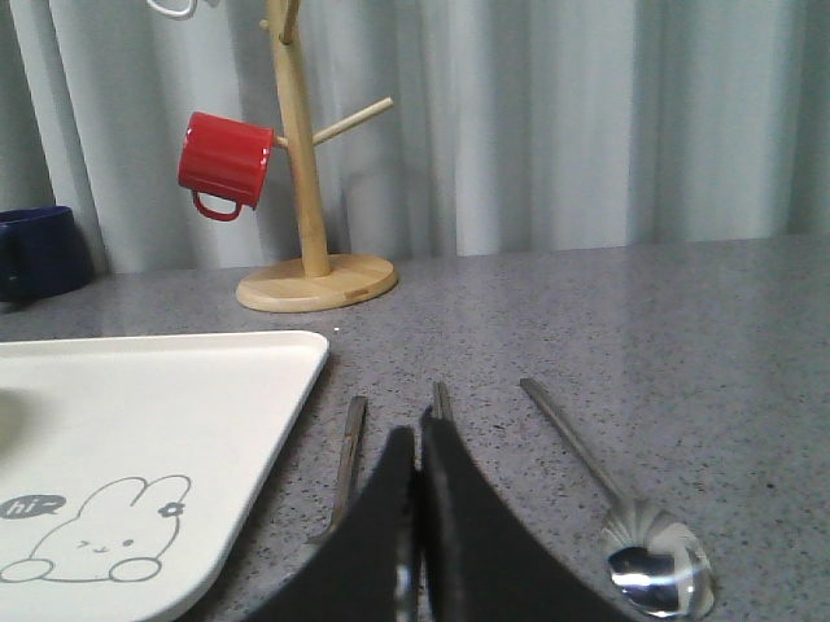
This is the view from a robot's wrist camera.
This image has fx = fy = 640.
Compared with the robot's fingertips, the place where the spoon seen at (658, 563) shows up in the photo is lower.
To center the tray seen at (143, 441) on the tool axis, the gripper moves 152 mm to the left and 128 mm down.
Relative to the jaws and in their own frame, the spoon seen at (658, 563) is 87 mm to the right, 103 mm down and 89 mm forward.
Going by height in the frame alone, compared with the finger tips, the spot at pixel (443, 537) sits lower.
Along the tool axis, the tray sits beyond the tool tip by 204 mm.
